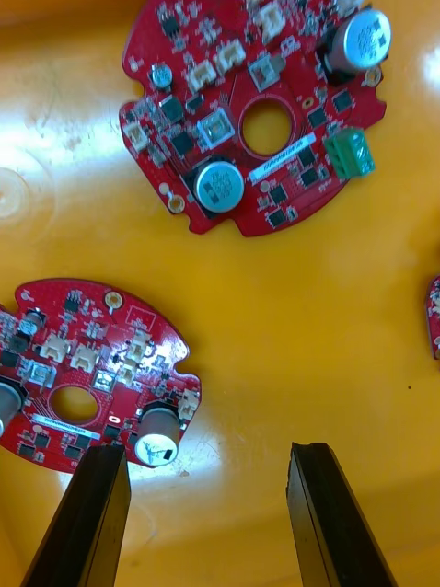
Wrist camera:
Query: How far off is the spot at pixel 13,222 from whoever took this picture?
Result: 0.132 m
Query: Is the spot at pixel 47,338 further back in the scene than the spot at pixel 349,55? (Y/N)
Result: Y
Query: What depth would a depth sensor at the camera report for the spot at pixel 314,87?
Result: 0.126 m
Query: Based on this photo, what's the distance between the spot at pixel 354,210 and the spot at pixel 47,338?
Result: 0.129 m
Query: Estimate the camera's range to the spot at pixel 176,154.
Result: 0.125 m
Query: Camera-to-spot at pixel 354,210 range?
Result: 0.145 m
